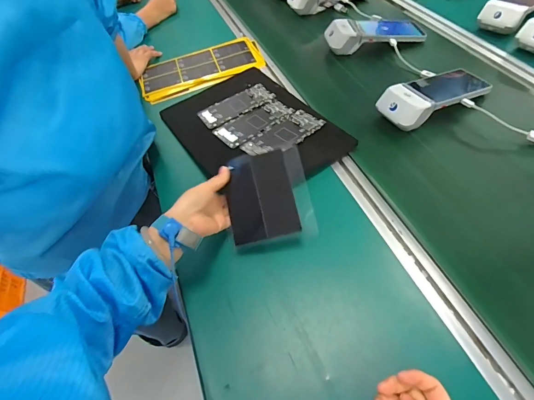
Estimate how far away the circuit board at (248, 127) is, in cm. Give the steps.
Edges: (221, 140), (285, 105)
Actual size ≈ 14.1 cm
Size in the image = sqrt((285 - 221)^2 + (140 - 105)^2) = 73 px
Focal length ≈ 330 px
Depth = focal length * actual size / size in the image = 330 * 14.1 / 73 = 63.7 cm
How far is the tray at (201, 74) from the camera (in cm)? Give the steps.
Edges: (141, 88), (258, 48)
Actual size ≈ 30.5 cm
Size in the image = sqrt((258 - 141)^2 + (88 - 48)^2) = 124 px
Depth = focal length * actual size / size in the image = 330 * 30.5 / 124 = 81.2 cm
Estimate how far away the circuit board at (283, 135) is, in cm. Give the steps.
Edges: (250, 155), (314, 116)
Actual size ≈ 13.5 cm
Size in the image = sqrt((314 - 250)^2 + (155 - 116)^2) = 75 px
Depth = focal length * actual size / size in the image = 330 * 13.5 / 75 = 59.4 cm
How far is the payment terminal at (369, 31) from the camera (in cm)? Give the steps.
Edges: (324, 36), (426, 36)
Actual size ≈ 24.1 cm
Size in the image = 426 - 324 = 102 px
Depth = focal length * actual size / size in the image = 330 * 24.1 / 102 = 78.0 cm
